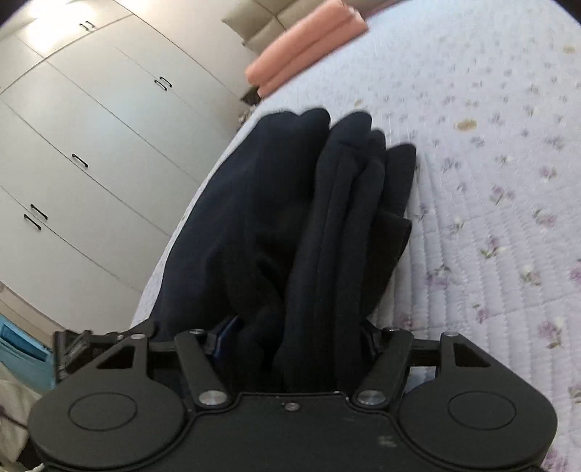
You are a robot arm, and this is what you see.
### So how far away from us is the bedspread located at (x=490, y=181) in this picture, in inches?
6.2

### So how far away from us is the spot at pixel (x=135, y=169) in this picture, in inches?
53.8

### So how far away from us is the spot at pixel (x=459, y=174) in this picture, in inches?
7.2

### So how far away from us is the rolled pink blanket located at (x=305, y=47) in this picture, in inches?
34.5

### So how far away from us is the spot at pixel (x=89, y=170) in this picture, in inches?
44.8

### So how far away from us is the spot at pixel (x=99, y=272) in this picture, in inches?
44.5

